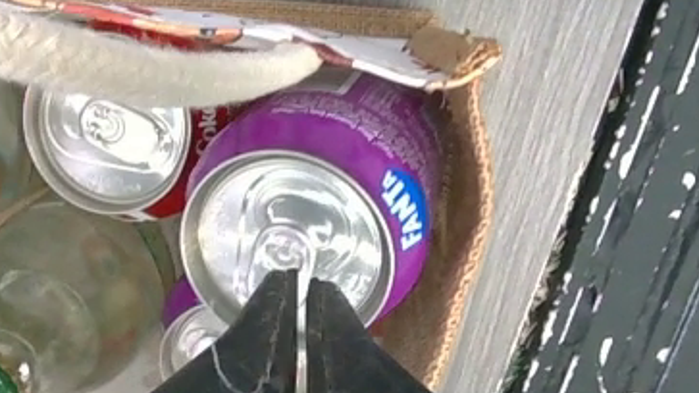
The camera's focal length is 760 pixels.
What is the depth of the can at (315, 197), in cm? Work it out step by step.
Real size ≈ 6.0 cm
Edges: (190, 194), (433, 201)
Apparent size = √((433 − 190)² + (201 − 194)²) = 243 px
Distance = focal length × real size / apparent size = 760 × 6.0 / 243 = 18.8 cm
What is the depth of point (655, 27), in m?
0.314
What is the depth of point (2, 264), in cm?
23.4
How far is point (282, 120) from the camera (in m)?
0.179
